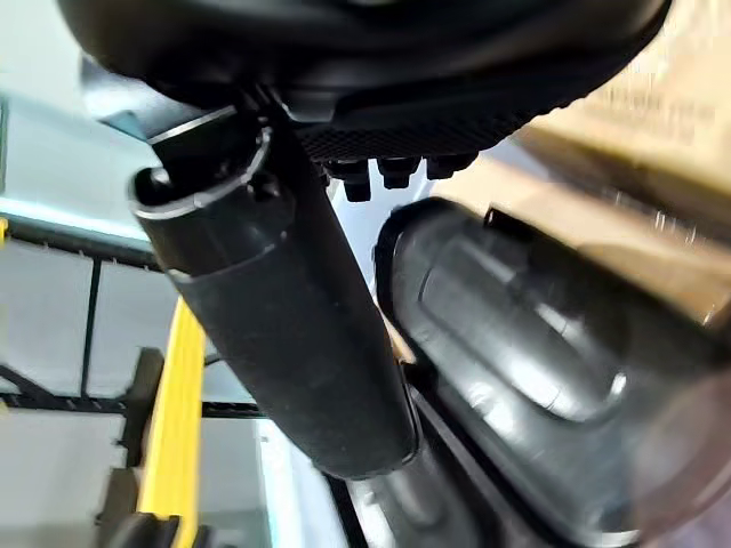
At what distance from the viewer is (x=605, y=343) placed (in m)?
0.185

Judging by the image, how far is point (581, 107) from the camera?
0.637 ft

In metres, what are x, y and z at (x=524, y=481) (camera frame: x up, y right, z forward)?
(-0.119, 0.097, 0.207)

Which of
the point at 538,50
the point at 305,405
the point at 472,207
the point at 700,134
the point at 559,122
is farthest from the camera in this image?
the point at 472,207

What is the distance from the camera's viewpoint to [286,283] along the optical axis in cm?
6.3

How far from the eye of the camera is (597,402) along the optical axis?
182 mm

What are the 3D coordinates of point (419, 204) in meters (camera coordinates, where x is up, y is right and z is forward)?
(0.079, 0.055, 0.340)

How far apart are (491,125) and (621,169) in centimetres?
16.9

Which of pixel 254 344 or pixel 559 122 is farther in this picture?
pixel 559 122

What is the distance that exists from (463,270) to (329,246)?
0.734 ft

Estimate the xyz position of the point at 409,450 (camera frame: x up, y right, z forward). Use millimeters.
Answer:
(-46, 13, 95)

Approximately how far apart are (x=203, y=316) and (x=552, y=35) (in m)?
0.073

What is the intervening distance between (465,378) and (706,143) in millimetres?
183

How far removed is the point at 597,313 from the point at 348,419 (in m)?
0.174

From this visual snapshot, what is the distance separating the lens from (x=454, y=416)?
0.852ft

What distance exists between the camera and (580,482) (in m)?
0.181

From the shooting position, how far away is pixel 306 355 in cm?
7.0

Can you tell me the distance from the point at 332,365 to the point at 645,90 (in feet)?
0.658

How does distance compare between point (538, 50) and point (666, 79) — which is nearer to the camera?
point (538, 50)

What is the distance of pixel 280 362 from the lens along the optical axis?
0.070m

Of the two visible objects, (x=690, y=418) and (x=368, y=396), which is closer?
(x=368, y=396)

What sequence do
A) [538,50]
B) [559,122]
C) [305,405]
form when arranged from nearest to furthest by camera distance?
[538,50]
[305,405]
[559,122]

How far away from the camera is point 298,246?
6.1cm
